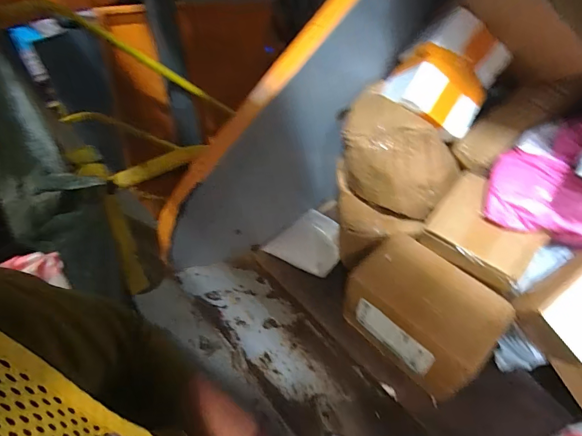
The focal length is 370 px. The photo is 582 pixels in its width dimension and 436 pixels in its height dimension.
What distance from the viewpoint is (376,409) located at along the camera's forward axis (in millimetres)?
537

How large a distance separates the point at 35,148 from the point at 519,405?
2.793 ft

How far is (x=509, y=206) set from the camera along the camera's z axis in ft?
1.666

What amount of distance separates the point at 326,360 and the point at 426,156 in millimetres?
357

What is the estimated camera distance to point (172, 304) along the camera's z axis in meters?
0.561

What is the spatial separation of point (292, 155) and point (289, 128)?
0.222 ft

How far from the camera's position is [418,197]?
1.990ft

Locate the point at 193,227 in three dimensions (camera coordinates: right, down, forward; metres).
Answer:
(-0.163, 0.016, 0.616)

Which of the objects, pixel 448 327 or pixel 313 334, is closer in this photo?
pixel 448 327

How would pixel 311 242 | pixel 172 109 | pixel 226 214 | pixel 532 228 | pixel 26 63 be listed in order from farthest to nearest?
1. pixel 26 63
2. pixel 172 109
3. pixel 311 242
4. pixel 226 214
5. pixel 532 228

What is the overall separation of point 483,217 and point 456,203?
0.139 ft

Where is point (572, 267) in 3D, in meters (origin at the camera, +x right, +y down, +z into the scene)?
(0.390, 0.068, 0.510)

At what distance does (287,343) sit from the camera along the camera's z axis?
57.3 cm

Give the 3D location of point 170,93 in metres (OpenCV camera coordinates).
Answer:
(-0.463, -0.482, 1.418)

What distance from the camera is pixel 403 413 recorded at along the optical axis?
552mm

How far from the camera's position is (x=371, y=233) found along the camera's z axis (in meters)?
0.630

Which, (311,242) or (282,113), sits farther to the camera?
(311,242)

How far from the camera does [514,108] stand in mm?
615

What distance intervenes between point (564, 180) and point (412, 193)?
201mm

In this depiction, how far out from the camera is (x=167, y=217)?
0.549 metres

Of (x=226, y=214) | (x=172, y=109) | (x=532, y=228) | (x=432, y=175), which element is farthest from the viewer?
(x=172, y=109)

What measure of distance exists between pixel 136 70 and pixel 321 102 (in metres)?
0.974

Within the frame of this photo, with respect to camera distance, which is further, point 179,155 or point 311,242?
point 311,242
